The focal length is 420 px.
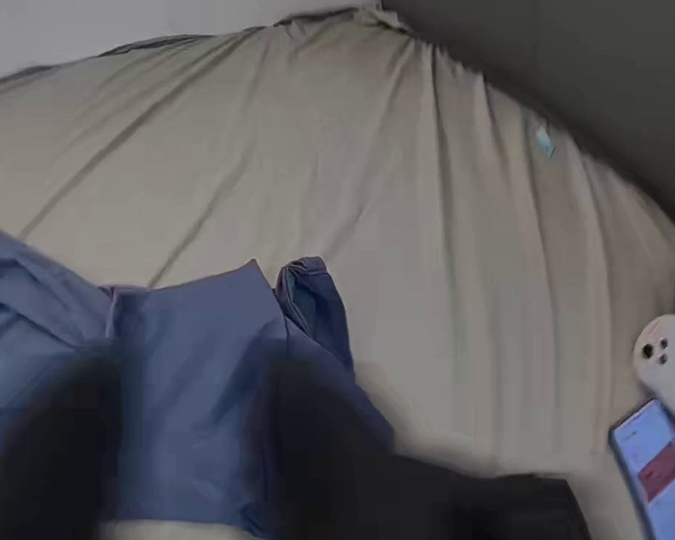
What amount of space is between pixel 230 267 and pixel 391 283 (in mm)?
180

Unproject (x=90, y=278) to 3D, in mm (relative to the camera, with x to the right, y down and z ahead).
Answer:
(-286, 20, 433)

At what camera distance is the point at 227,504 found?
26.3cm

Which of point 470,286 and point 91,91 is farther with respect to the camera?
point 91,91

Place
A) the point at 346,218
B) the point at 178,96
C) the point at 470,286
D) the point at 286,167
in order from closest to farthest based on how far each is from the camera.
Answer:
the point at 470,286 < the point at 346,218 < the point at 286,167 < the point at 178,96

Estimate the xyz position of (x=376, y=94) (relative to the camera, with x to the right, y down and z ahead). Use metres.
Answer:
(0.091, -0.332, 0.774)

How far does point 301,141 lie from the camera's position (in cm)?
65.2

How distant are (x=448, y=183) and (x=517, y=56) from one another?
14.61 inches

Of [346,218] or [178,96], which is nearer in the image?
[346,218]

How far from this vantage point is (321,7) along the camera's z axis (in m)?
1.184

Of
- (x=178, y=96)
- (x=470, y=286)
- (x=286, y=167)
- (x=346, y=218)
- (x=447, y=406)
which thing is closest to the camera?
(x=447, y=406)

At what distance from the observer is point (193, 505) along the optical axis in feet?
0.859

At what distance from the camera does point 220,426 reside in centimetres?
29.9

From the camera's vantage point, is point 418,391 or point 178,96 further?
point 178,96

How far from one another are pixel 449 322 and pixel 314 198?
0.800 ft

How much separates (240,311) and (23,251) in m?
0.339

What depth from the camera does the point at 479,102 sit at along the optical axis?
2.441 ft

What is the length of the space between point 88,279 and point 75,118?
0.518 m

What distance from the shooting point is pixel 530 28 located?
65.1cm

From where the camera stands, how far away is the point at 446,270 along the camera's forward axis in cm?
47.6

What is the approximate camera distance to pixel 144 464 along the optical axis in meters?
0.264

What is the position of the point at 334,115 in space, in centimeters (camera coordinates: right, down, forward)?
(0.4, -27.1, 71.5)

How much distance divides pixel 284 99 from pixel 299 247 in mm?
408
